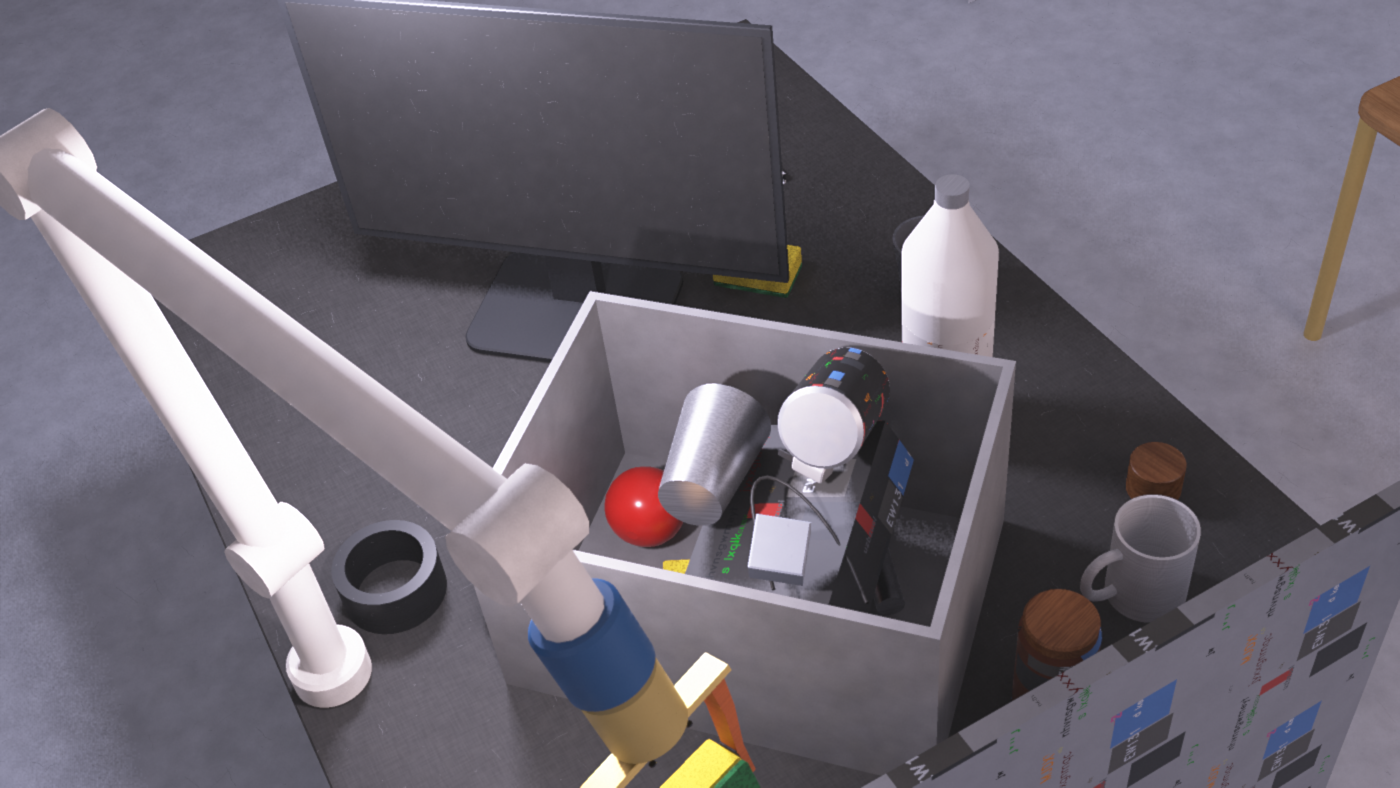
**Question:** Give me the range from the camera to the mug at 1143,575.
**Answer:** Somewhere near 1.36 metres.

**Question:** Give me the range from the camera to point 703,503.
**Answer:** Somewhere near 1.34 metres.

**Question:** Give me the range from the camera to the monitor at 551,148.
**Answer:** Somewhere near 1.59 metres.

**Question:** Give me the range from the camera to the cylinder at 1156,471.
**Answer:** Somewhere near 1.48 metres.

